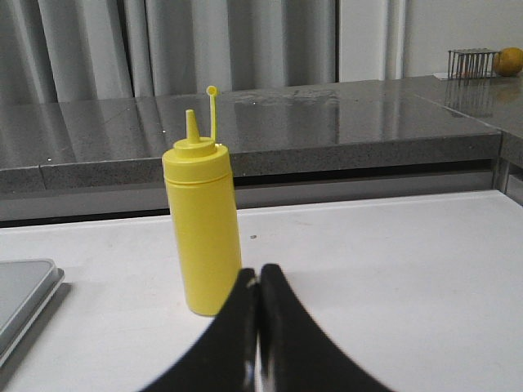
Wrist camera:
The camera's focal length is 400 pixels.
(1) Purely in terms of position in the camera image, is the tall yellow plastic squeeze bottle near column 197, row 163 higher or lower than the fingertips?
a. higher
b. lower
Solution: a
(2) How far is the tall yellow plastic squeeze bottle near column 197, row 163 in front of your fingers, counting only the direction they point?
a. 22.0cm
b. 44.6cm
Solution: a
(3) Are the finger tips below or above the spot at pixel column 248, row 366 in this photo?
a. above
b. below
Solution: a
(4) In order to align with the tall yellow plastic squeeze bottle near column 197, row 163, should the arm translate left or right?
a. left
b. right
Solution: a
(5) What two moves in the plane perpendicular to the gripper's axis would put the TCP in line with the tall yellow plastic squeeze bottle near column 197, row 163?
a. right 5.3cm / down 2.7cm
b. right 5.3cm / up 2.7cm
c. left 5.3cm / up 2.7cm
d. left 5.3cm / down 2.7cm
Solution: d
